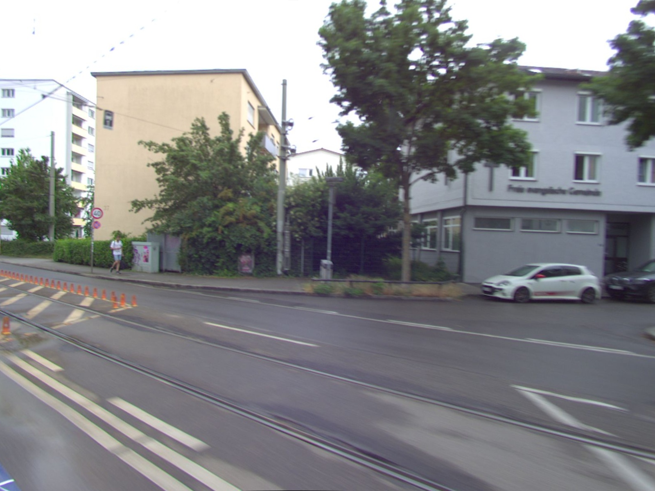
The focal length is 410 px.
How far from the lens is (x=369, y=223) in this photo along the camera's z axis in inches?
857

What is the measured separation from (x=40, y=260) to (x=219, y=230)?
62.7ft

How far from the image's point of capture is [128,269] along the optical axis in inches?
852

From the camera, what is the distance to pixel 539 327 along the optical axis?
32.9 ft

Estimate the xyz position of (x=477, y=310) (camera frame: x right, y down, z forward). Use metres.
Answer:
(4.46, 1.91, 12.64)

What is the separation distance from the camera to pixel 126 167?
1037 inches

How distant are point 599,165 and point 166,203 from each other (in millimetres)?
24320

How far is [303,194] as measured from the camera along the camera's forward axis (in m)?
19.4

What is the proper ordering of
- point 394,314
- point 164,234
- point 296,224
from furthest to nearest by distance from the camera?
point 164,234, point 296,224, point 394,314

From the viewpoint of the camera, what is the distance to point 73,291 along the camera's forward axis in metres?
12.6

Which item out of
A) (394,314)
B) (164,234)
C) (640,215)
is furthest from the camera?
(640,215)

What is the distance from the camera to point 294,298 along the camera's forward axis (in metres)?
14.0

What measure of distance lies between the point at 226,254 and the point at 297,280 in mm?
3703

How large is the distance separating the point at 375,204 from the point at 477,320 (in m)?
11.0

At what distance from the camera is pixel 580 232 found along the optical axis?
21452 mm

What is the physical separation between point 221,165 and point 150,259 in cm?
601

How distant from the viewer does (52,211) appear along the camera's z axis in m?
35.5

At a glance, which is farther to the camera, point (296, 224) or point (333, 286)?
point (296, 224)

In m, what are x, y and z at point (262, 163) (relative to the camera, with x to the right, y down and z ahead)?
(-3.65, -4.39, 22.38)

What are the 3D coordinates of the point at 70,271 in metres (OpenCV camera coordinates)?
(-13.83, 1.38, 20.97)

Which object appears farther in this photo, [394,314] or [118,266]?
[118,266]

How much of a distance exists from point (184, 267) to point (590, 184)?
20.4m

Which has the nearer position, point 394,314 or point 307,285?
point 394,314
